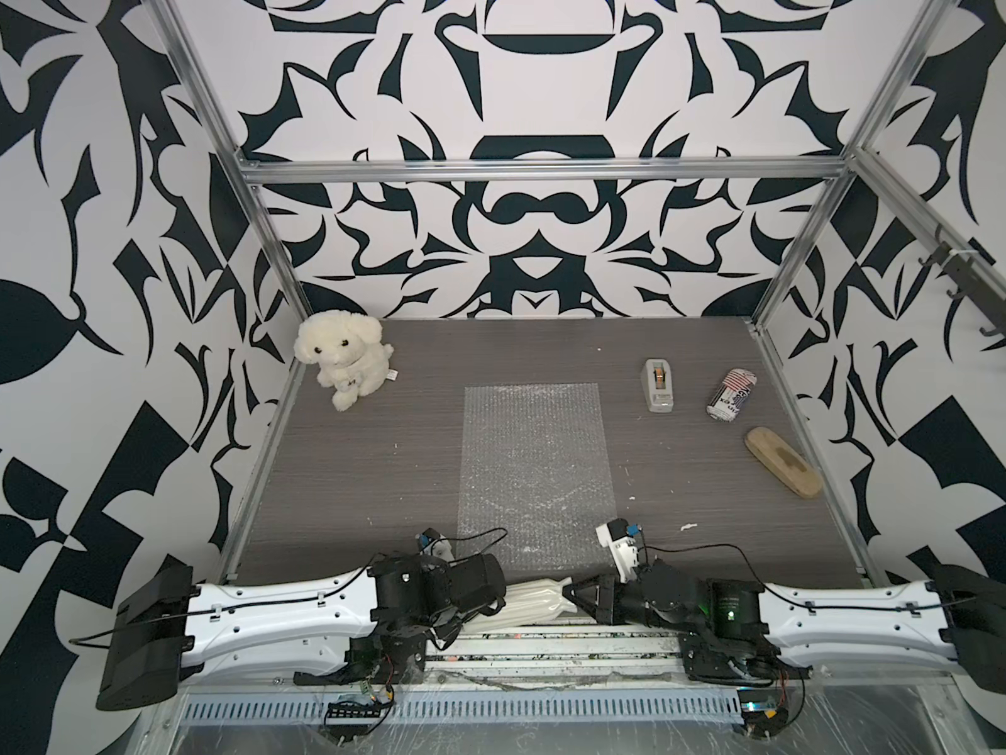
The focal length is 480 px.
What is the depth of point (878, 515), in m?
0.91
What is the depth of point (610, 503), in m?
0.92
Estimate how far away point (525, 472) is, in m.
0.96
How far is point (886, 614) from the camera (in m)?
0.50
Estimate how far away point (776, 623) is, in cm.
56.6
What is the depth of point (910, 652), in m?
0.53
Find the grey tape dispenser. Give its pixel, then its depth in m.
(658, 375), 1.055 m
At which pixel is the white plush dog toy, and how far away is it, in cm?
(355, 360), 98.9 cm
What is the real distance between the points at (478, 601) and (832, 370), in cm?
87.5
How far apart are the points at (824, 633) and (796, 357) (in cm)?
76.2
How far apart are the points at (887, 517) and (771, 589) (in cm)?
50.7
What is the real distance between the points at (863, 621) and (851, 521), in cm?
52.9
